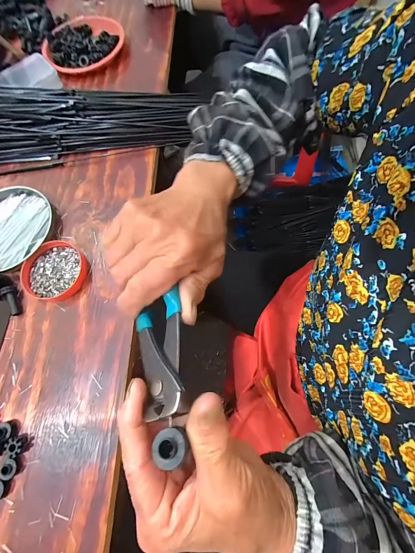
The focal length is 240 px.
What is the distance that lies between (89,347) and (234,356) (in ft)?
1.240

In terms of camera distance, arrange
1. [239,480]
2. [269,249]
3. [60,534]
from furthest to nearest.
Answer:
[269,249], [60,534], [239,480]

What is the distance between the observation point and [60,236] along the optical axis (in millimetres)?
353

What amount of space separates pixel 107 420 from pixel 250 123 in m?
0.335

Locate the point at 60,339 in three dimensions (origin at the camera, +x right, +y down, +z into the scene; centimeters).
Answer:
(-18.4, 7.9, 30.7)

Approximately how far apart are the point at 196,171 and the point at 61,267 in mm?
233

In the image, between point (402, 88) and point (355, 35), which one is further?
point (355, 35)

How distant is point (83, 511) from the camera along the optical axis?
0.247m

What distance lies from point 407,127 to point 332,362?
7.49 inches

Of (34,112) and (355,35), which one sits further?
(34,112)

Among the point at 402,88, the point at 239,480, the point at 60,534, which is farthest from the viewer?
the point at 60,534

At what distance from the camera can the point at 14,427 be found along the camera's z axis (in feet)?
0.904

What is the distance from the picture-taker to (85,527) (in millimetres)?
242

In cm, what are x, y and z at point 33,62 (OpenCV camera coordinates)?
(-32.5, -40.0, 45.8)

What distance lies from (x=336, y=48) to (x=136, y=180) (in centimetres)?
28.1

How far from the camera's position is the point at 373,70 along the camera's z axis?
0.185 m

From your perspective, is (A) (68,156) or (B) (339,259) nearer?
(B) (339,259)

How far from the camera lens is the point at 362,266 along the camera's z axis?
7.61 inches

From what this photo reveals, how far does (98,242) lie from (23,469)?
0.271m

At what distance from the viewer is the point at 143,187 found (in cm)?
37.2

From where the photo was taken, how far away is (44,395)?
289mm

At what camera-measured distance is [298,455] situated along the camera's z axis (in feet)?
0.737

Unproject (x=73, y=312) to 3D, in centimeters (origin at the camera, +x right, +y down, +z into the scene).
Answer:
(-17.2, 4.7, 31.5)
